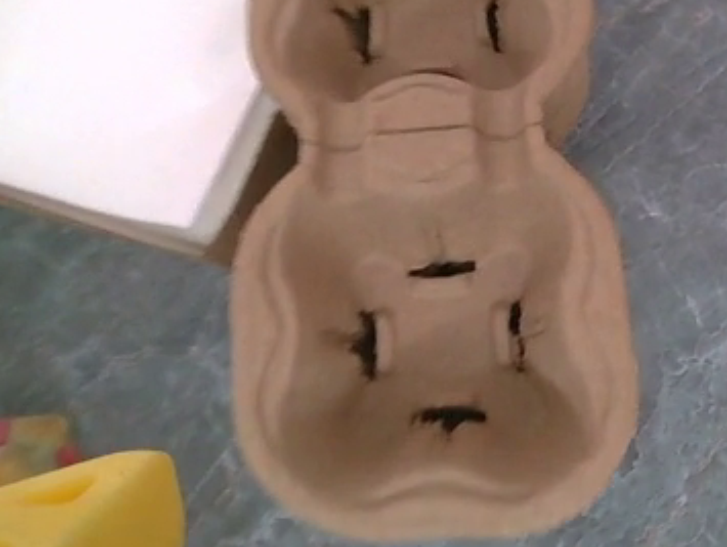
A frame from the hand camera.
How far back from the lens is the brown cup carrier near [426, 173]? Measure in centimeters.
22.4 centimeters.
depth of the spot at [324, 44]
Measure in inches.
10.1 inches.
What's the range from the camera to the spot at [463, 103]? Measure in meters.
0.224 meters.
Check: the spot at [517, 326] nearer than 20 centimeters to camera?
Nope.
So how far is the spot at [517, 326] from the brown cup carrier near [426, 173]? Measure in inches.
2.3 inches.
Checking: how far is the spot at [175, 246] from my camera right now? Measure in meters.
0.287 meters.
